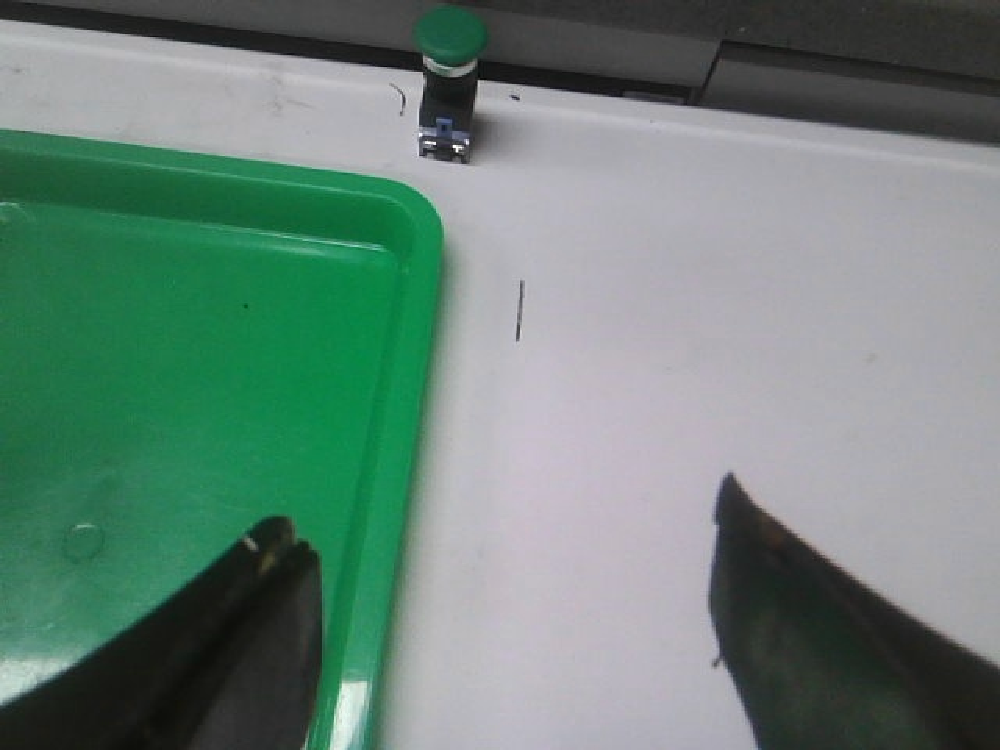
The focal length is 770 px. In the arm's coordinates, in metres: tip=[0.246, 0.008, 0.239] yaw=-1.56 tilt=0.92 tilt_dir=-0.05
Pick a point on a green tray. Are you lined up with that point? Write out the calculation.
Green tray: pixel (216, 321)
Going straight down, the gripper lands at: (478, 736)
Gap right in the picture ≈ -0.128 m
Gap up in the picture ≈ 0.182 m
Picture right, in the arm's axes = (cos(yaw), sin(yaw)) = (cos(-1.56), sin(-1.56)) = (0.011, -1.000)
Picture up, in the arm's axes = (-sin(yaw), cos(yaw)) = (1.000, 0.011)
Move = gap right × picture right + gap up × picture up = -0.128 × (0.011, -1.000) + 0.182 × (1.000, 0.011) = (0.181, 0.130) m
Target = tip + move = (0.246, 0.008) + (0.181, 0.130) = (0.427, 0.138) m
Distance to move = √(0.181² + 0.130²) = 0.223 m
Lined up (within 0.02 m)? 0.223 ≥ 0.02, so no
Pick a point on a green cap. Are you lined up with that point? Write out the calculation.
Green cap: pixel (449, 35)
Going straight down, the gripper lands at: (478, 736)
Gap right in the picture ≈ -0.017 m
Gap up in the picture ≈ 0.308 m
Picture right, in the arm's axes = (cos(yaw), sin(yaw)) = (cos(-1.56), sin(-1.56)) = (0.011, -1.000)
Picture up, in the arm's axes = (-sin(yaw), cos(yaw)) = (1.000, 0.011)
Move = gap right × picture right + gap up × picture up = -0.017 × (0.011, -1.000) + 0.308 × (1.000, 0.011) = (0.308, 0.020) m
Target = tip + move = (0.246, 0.008) + (0.308, 0.020) = (0.554, 0.028) m
Distance to move = √(0.308² + 0.020²) = 0.309 m
Lined up (within 0.02 m)? 0.309 ≥ 0.02, so no
